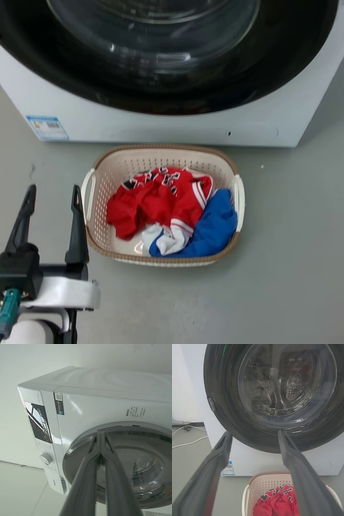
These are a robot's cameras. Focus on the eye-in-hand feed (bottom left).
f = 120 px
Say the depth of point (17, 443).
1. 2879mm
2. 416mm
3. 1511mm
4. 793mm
3.
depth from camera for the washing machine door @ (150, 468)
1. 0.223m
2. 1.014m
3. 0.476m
3.
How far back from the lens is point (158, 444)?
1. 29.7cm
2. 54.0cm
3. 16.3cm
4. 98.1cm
1.
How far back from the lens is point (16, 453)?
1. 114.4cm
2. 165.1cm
2.
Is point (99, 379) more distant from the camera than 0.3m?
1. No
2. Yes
2.
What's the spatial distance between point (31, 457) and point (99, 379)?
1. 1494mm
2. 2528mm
1.
